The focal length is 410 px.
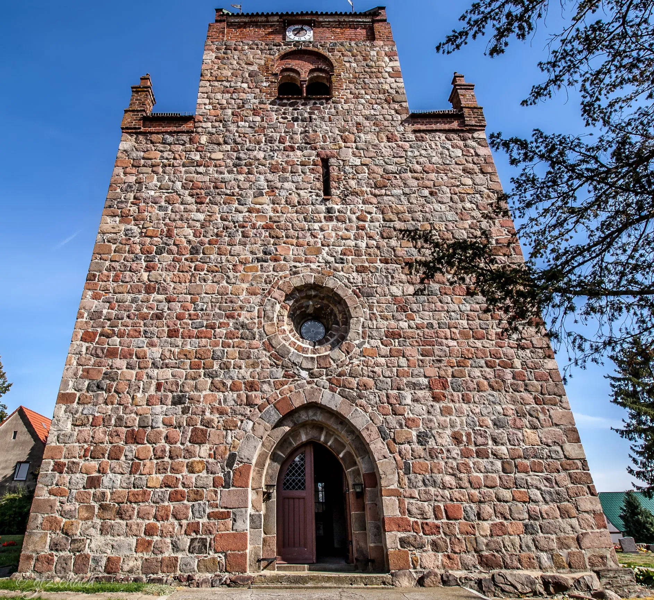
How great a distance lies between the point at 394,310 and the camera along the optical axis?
23.7 feet

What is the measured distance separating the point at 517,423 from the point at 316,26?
10.5 m

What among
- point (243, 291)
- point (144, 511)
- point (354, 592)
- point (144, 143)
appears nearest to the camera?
point (354, 592)

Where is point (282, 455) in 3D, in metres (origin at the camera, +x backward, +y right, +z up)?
(-6.46, -0.70, -2.44)

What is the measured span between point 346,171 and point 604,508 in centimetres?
2596

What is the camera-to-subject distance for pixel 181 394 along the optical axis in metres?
6.50

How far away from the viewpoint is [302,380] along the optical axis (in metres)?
6.65

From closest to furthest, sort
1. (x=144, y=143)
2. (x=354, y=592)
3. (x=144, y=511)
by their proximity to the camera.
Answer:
(x=354, y=592) → (x=144, y=511) → (x=144, y=143)

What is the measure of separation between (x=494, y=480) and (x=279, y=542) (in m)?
3.33

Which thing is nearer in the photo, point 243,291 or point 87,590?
point 87,590

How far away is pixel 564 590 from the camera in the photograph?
17.1 feet

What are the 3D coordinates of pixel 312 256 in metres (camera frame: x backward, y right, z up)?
(-7.64, -0.27, 0.81)

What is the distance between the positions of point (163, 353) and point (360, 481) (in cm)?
376

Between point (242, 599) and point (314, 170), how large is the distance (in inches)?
284

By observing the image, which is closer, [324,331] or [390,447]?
[390,447]

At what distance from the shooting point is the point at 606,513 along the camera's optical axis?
23.2m

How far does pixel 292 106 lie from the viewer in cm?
931

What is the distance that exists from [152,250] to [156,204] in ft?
3.42

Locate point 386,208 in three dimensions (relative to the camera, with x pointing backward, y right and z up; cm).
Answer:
(-814, 118, 180)

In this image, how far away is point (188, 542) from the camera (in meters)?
5.64

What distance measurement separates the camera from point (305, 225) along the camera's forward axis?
26.0 feet

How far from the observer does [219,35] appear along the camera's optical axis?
405 inches
